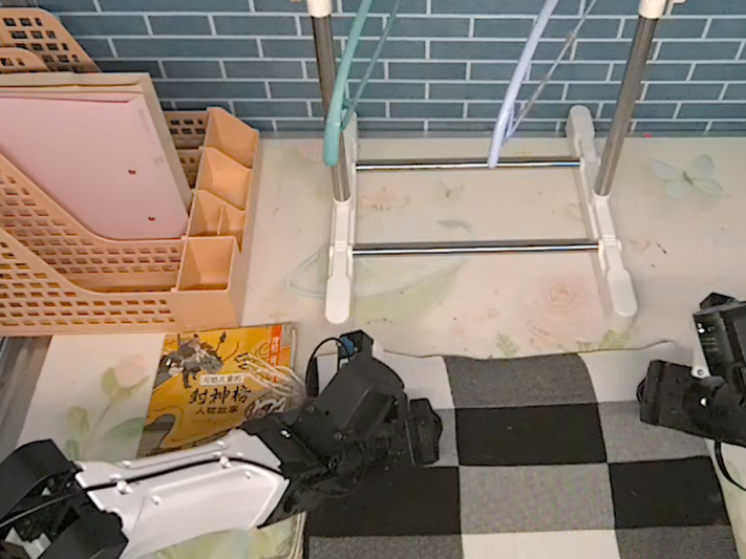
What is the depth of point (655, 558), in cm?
80.3
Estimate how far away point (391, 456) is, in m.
0.79
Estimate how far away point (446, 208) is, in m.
1.15
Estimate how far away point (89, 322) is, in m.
0.99
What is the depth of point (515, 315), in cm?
103.1
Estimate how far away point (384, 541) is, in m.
0.82
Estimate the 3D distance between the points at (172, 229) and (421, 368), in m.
0.36
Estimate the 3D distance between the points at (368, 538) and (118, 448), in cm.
32.2
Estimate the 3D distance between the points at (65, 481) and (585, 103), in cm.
94.3
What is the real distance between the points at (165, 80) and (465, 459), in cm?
72.3
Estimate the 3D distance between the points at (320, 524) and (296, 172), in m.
0.57
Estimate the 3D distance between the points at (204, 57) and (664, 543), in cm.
88.4
